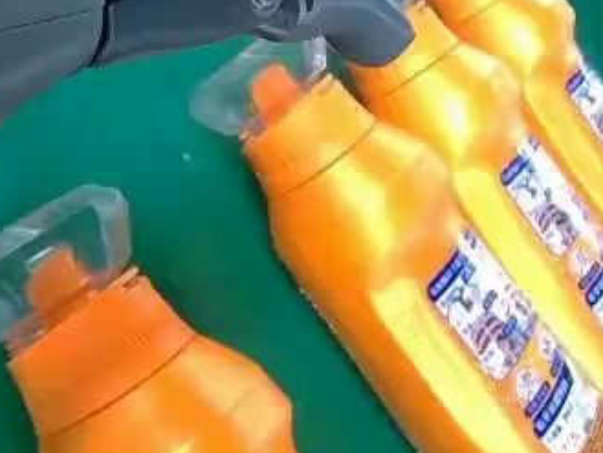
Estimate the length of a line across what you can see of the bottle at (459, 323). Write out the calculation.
Physical size ≈ 7.2 cm
Endpoints: (372, 386), (514, 285)
Apparent size = √((514 − 372)² + (386 − 285)²) = 174 px
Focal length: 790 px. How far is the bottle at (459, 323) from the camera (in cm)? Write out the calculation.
Distance from the camera = focal length × physical size / apparent size = 790 × 7.2 / 174 = 32.7 cm
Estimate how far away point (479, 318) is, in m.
0.307
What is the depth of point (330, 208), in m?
0.295
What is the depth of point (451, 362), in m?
0.299
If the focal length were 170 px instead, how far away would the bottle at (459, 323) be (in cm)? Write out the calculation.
Distance from the camera = focal length × physical size / apparent size = 170 × 7.2 / 174 = 7.0 cm
